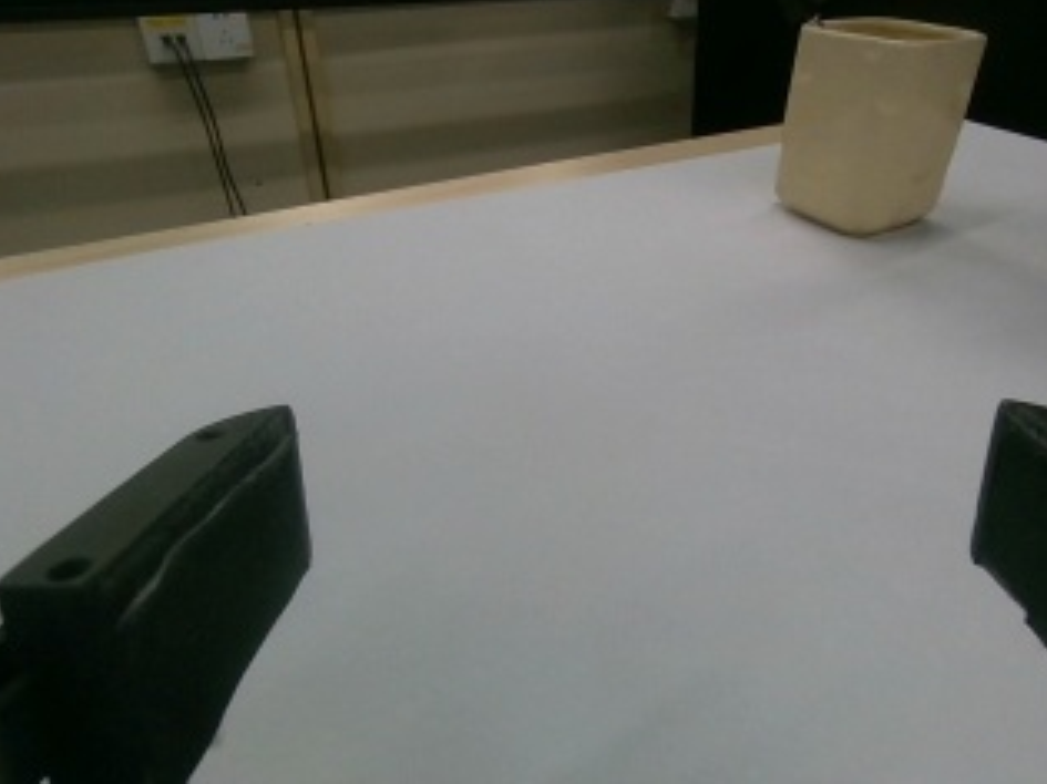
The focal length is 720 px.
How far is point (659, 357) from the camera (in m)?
0.313
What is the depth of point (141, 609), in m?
0.059
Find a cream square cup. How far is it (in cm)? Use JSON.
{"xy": [882, 68], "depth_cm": 37.4}
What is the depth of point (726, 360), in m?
0.313
